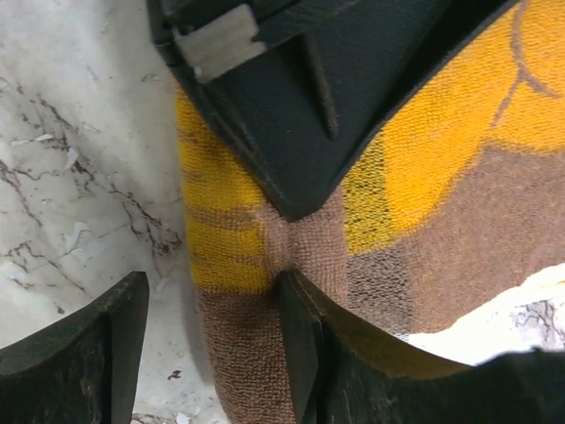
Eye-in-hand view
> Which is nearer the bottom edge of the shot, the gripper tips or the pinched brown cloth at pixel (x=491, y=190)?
the gripper tips
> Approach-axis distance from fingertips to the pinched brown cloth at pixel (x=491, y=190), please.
3.4 cm
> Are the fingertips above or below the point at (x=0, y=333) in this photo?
above
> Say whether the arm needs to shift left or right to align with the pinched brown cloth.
right
